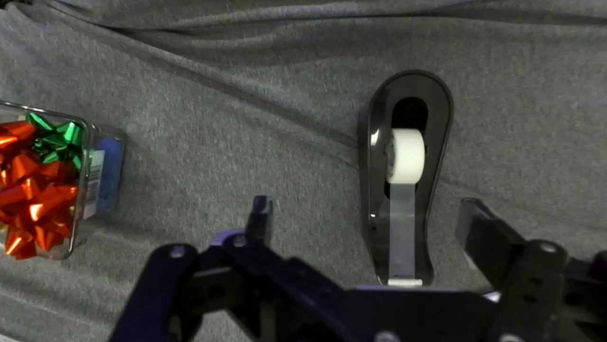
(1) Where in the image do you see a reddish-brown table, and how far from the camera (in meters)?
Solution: I can't spot any reddish-brown table.
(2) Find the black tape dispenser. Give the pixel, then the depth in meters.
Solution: (379,204), 0.301 meters
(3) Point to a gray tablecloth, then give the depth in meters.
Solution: (237,119), 0.324 meters
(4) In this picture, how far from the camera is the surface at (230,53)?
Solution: 0.315 meters
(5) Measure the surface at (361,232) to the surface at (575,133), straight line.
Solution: 0.223 meters
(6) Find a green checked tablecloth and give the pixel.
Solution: There isn't a green checked tablecloth in this view.
